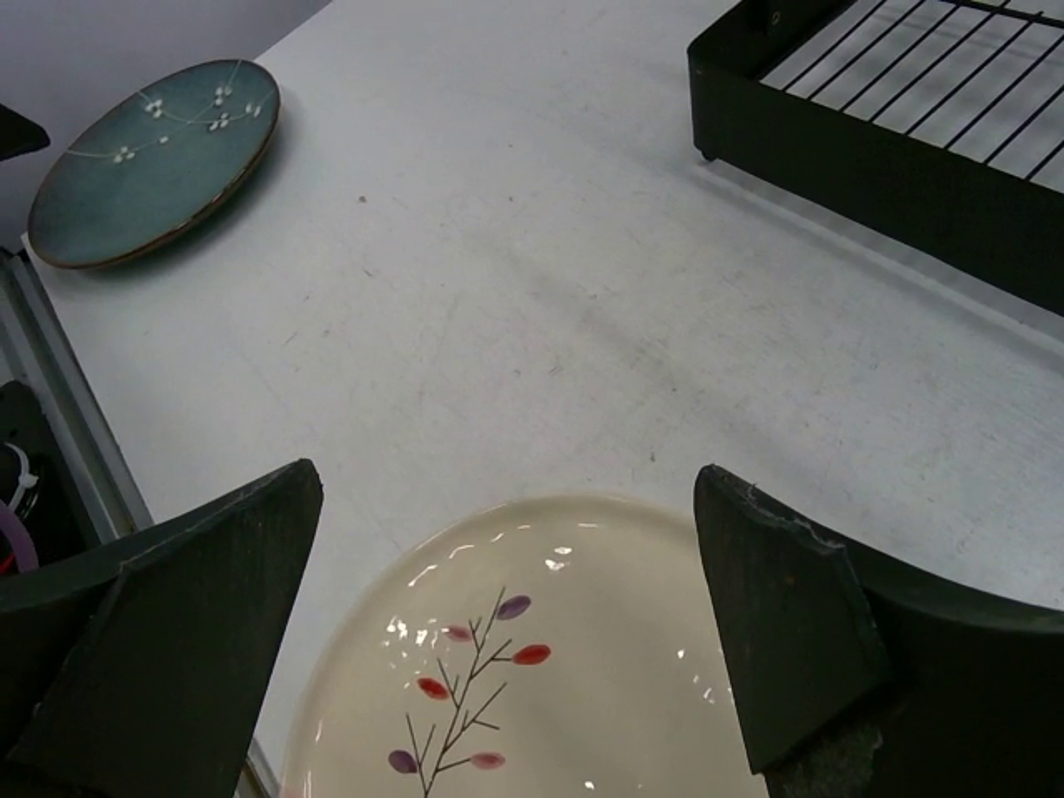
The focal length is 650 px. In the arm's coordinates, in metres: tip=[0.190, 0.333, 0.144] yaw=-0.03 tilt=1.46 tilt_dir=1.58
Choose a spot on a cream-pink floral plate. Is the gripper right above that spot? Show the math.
Cream-pink floral plate: at (534, 655)
Spot straight below the gripper: (607, 617)
Offset right in the image: about -0.029 m
Offset up in the image: about -0.012 m
Image right, in the arm's axes = (cos(yaw), sin(yaw)) = (cos(-0.03), sin(-0.03)) = (1.000, -0.030)
Image up, in the arm's axes = (-sin(yaw), cos(yaw)) = (0.030, 1.000)
Move = offset right * image right + offset up * image up = -0.029 * (1.000, -0.030) + (-0.012) * (0.030, 1.000) = (-0.029, -0.011) m
Target = tip + move = (0.190, 0.333) + (-0.029, -0.011) = (0.161, 0.322) m
Length of the move = sqrt((-0.029)^2 + (-0.011)^2) = 0.031 m
Lined up (within 0.02 m)? 0.031 >= 0.02, so no
